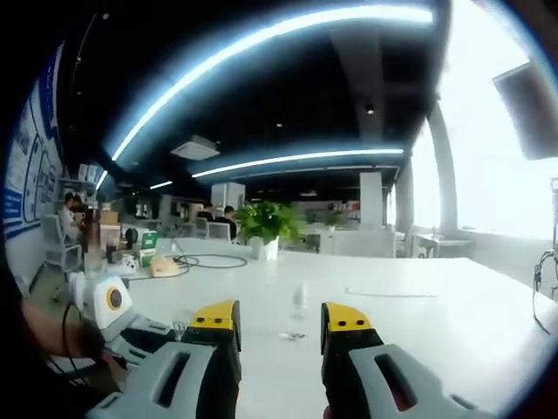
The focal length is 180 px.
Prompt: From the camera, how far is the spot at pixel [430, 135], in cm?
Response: around 216.6 cm

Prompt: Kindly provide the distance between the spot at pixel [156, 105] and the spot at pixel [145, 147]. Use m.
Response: around 2.018 m

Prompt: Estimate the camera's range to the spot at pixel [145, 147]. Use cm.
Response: around 314.6 cm

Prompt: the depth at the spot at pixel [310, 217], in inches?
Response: around 200.4 in

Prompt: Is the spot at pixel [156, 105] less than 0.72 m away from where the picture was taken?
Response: no

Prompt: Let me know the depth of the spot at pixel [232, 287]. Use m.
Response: around 0.537 m

